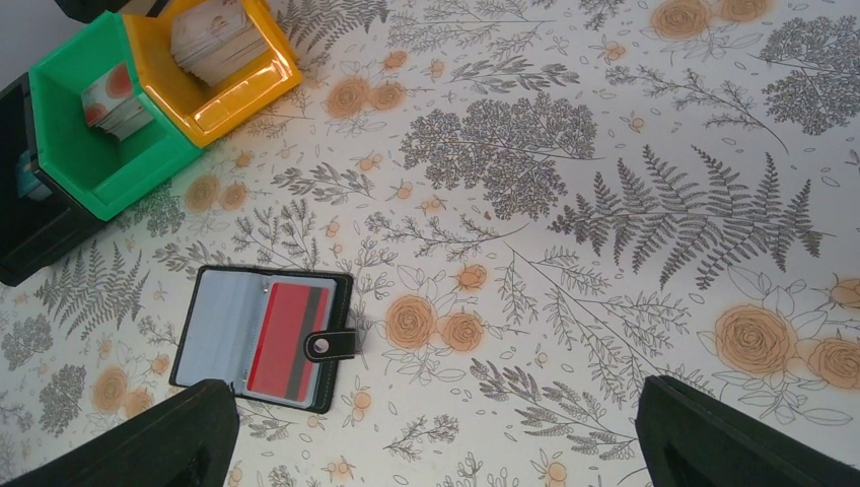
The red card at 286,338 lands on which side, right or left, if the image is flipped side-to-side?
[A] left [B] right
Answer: [B]
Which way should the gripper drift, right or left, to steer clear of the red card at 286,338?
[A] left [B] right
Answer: [B]
